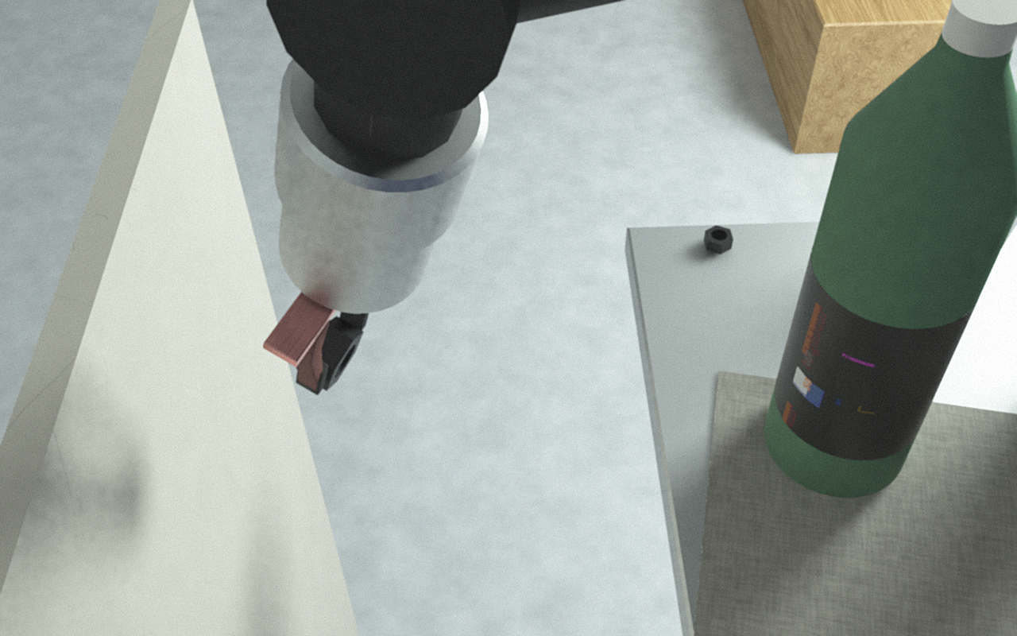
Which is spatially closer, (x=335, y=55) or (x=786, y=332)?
(x=335, y=55)

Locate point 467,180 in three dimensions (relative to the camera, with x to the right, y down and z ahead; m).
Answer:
(-0.015, -0.050, 0.384)

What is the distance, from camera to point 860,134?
0.499 m

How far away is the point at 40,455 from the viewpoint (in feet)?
1.431

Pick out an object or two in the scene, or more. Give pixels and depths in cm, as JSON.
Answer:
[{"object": "bottle", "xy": [899, 258], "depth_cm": 50.3}]

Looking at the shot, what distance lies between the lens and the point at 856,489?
0.641 metres

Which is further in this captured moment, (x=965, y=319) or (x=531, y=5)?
(x=965, y=319)

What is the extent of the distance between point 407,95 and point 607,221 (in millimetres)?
1863

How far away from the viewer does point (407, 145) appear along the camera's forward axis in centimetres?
35.1

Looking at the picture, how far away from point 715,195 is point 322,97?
1.917 metres

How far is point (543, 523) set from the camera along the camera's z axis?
167.2cm

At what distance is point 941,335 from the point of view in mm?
540

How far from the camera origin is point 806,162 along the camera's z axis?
88.97 inches

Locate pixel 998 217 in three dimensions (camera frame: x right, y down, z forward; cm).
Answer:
(22.3, -4.6, 48.3)

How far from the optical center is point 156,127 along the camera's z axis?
59.5 centimetres

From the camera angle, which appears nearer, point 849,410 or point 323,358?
point 323,358

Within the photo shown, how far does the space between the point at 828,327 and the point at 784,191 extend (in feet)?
5.603

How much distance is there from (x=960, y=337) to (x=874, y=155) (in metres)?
0.131
